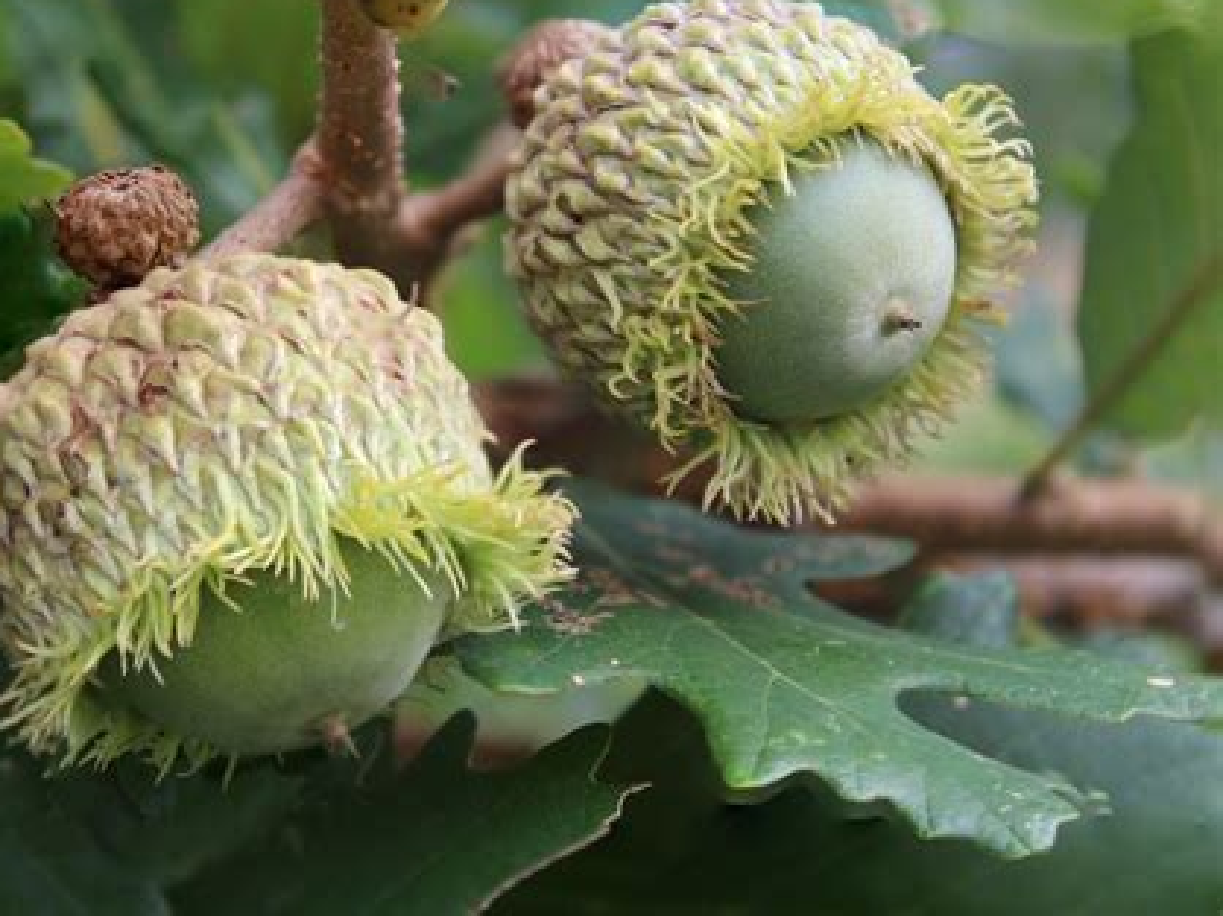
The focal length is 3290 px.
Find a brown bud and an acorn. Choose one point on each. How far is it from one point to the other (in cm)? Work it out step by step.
Brown bud: pixel (127, 223), depth ≈ 23.4 cm
Acorn: pixel (238, 513), depth ≈ 22.1 cm
Offset in the image plane ≈ 2.2 cm
Depth offset = 23.4 − 22.1 = 1.3 cm
Total distance = √(offset in the image plane² + depth offset²) = √(2.2² + 1.3²) = 2.6 cm
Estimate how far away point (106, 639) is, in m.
0.221
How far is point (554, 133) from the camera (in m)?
0.249
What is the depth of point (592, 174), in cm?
24.4
